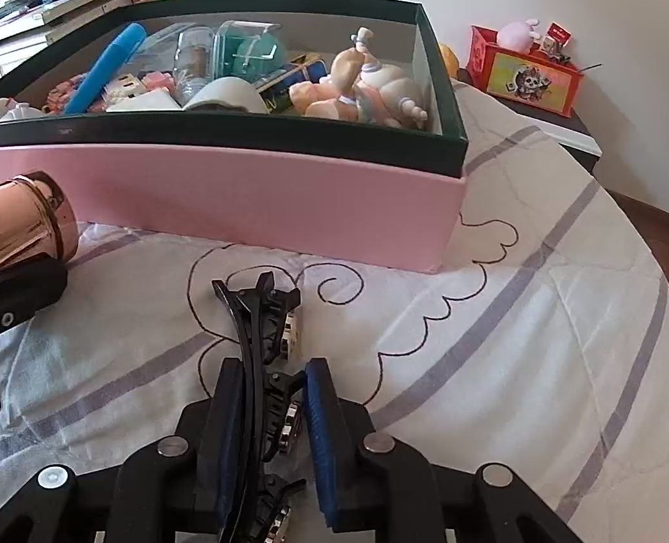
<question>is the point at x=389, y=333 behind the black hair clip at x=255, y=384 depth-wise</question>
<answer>yes</answer>
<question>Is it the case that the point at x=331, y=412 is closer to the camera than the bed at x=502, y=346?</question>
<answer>yes</answer>
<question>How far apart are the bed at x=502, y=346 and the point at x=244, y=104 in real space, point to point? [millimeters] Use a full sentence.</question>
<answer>The vector from the bed at x=502, y=346 to the point at x=244, y=104 has a length of 132 millimeters.</answer>
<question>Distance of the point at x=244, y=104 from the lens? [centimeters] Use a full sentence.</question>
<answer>Relative to the camera, the point at x=244, y=104 sits at a depth of 14.1 centimeters.</answer>
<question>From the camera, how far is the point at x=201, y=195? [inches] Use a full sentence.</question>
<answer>From the viewpoint of this photo, the point at x=201, y=195 is 5.5 inches away.</answer>
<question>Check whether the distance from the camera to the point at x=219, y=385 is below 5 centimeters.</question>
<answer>no</answer>
